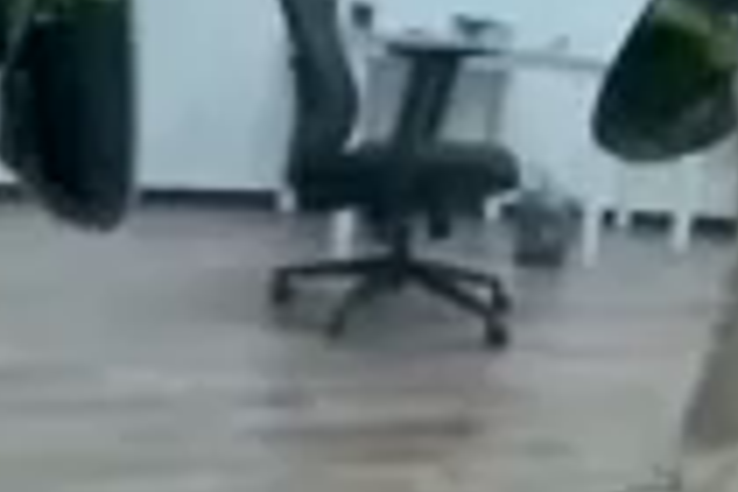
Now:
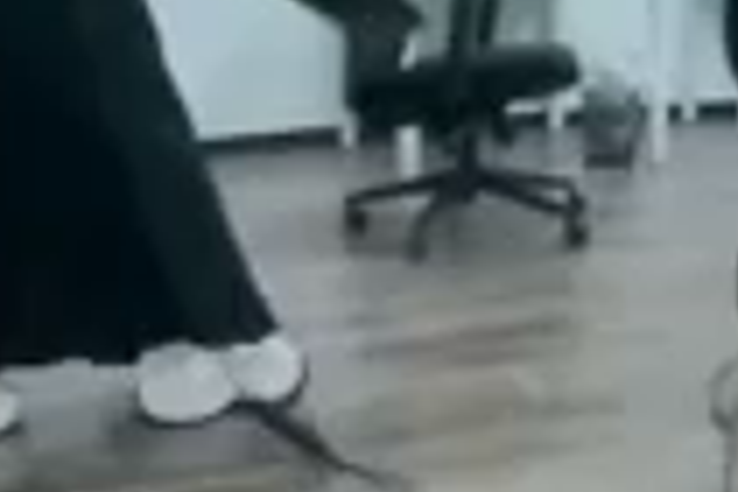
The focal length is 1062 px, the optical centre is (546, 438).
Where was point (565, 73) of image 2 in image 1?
[505, 174]
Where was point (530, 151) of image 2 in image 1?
[462, 245]
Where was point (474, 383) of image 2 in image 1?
[376, 477]
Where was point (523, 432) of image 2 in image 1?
out of view
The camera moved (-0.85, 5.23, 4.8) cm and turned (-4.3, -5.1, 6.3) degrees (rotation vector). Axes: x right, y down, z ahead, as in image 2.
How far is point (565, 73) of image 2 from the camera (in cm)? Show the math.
In image 1: (505, 174)
Lens distortion: too large to triangulate
Depth ~ 262.5 cm
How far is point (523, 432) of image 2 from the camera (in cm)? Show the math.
In image 1: out of view, so can't triangulate
Depth ~ 159.2 cm
